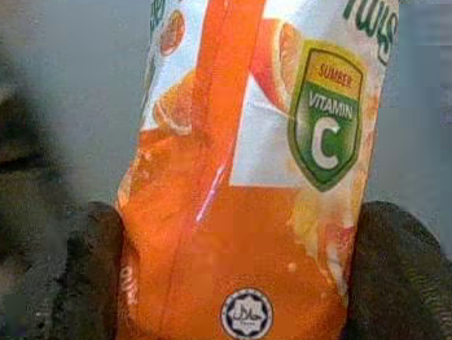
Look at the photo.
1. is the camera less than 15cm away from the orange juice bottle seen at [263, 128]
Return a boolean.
true
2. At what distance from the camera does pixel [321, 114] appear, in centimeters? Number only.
8.0
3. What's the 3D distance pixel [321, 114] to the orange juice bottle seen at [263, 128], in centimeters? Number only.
0.9
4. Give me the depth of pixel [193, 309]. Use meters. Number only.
0.079
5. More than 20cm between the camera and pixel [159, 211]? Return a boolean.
false
